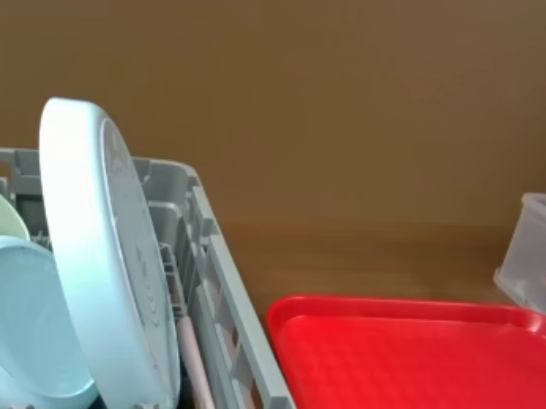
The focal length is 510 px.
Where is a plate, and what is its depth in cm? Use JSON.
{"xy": [106, 255], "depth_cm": 20.3}
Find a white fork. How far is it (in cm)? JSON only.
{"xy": [205, 405], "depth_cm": 29.9}
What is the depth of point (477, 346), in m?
0.46
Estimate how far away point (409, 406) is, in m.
0.37
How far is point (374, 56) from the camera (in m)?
0.59
